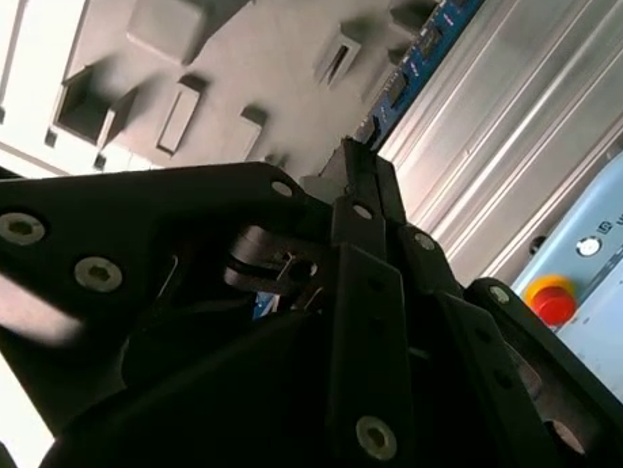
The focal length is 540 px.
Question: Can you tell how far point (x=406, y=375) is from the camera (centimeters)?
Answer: approx. 8.0 centimeters

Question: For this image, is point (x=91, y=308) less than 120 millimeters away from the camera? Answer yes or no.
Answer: yes

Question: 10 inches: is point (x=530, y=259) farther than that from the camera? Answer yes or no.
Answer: yes

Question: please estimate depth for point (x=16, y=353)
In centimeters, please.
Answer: approx. 7.2 centimeters

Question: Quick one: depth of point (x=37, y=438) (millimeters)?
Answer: approx. 70 millimeters

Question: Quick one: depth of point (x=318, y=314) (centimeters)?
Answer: approx. 9.4 centimeters

